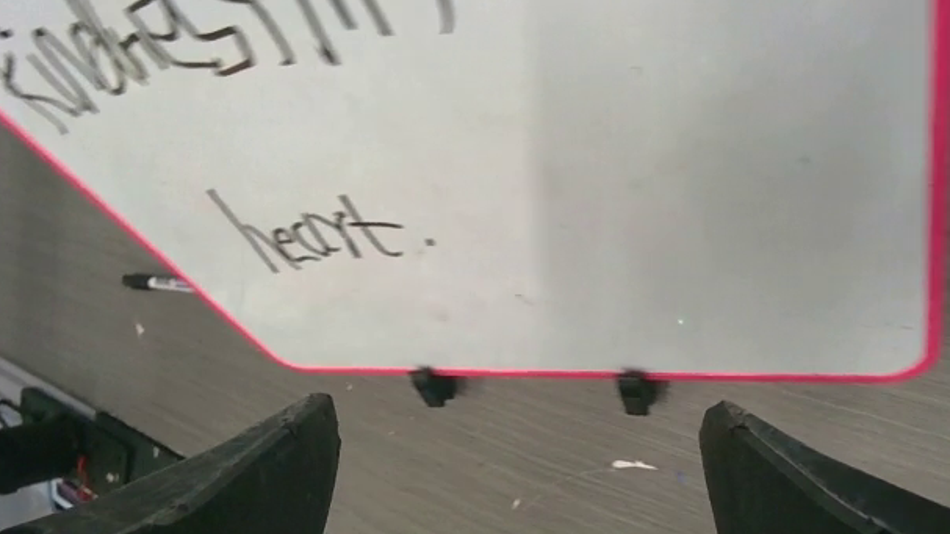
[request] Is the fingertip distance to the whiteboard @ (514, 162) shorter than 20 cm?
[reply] yes
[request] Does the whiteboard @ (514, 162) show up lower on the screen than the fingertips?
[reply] no
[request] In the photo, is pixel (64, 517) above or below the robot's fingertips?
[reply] below
